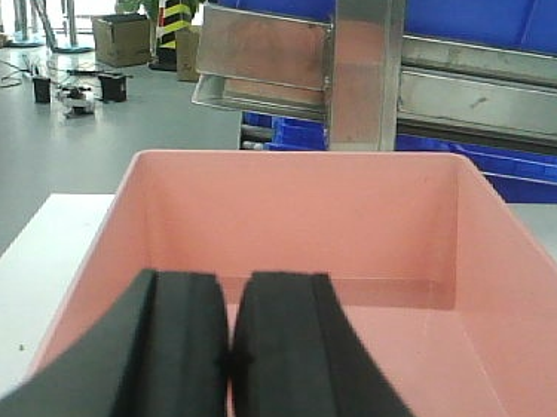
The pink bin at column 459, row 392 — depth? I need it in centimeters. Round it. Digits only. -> 45
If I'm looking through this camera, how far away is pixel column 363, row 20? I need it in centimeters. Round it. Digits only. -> 67
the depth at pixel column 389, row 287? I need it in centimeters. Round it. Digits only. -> 55
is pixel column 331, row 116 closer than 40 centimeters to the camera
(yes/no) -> No
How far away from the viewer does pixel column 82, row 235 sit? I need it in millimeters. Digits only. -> 630
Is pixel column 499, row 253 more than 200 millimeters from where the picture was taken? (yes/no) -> Yes
